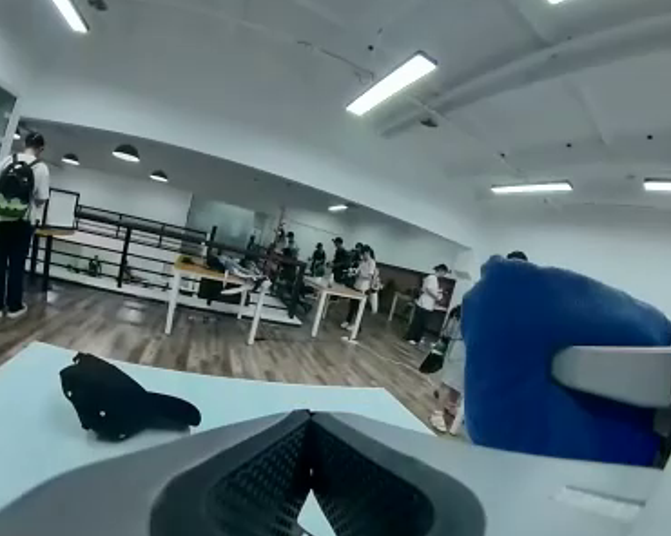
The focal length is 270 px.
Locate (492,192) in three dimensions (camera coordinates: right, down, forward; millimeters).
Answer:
(3051, -1463, 4914)

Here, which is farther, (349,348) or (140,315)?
(349,348)

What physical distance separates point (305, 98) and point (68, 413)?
429.8 centimetres

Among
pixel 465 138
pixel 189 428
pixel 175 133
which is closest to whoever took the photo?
pixel 189 428

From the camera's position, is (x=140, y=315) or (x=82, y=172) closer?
(x=140, y=315)

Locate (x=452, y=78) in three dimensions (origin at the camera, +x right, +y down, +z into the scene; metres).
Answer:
(1.352, -2.139, 2.667)

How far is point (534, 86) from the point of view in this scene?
2.248 m

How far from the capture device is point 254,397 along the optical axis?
689 mm

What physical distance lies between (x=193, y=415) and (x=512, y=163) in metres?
4.884

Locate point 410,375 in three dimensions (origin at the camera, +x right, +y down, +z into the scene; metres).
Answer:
(0.943, 1.324, 3.203)

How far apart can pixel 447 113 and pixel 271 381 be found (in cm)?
375.2

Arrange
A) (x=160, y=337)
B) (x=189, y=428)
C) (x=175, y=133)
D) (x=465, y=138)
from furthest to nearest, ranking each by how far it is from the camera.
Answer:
(x=465, y=138) → (x=175, y=133) → (x=160, y=337) → (x=189, y=428)

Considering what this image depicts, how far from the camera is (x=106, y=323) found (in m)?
2.126

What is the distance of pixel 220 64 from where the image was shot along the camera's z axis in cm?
302.9

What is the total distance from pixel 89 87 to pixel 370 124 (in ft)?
13.445

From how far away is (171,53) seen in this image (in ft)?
8.935

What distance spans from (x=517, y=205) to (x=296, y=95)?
4.333 m

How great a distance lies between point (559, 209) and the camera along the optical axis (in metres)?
3.998

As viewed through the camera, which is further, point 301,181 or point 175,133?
point 301,181

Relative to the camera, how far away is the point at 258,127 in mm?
3430

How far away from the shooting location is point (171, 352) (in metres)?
2.084

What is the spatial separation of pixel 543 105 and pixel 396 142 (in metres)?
2.359

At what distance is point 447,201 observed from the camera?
500.0 centimetres
